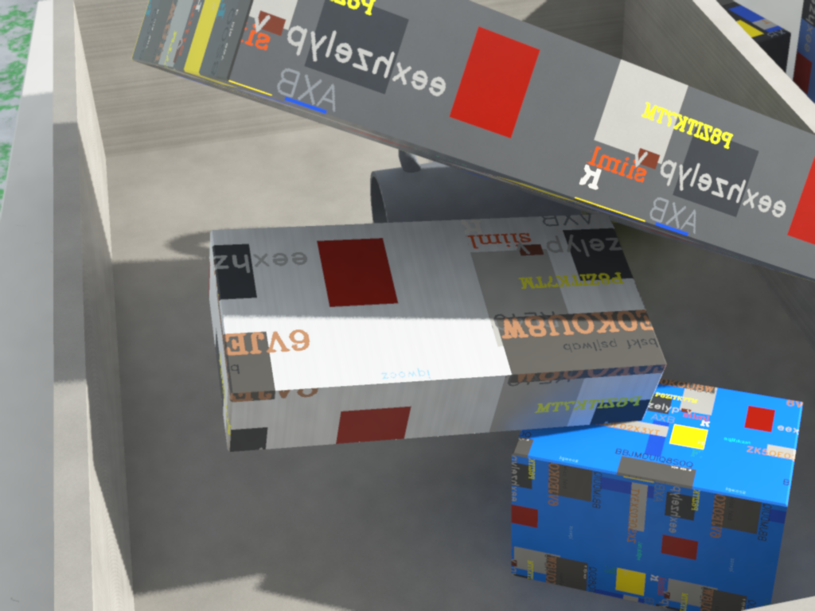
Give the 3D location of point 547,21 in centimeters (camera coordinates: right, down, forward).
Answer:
(9.8, -19.9, 96.0)

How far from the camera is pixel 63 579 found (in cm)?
48.2

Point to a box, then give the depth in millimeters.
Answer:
(660,500), 571 millimeters

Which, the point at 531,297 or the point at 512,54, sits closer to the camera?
the point at 512,54

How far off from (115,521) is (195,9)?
222 mm

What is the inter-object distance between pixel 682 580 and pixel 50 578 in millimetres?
291

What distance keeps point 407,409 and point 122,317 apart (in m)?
0.297

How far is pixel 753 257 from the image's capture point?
0.561 meters

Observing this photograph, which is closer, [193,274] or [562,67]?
[562,67]

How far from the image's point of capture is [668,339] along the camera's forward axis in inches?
29.99

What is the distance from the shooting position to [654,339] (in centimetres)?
57.5

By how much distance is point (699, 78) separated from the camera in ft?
2.787

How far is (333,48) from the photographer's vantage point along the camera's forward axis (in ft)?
1.583

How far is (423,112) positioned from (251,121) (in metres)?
0.476

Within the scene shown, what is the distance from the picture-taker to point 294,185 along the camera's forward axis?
0.910 m

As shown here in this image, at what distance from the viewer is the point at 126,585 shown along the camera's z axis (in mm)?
605

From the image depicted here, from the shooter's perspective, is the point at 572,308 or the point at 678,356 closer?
the point at 572,308

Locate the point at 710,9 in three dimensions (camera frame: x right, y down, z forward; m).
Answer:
(0.183, -0.179, 0.829)
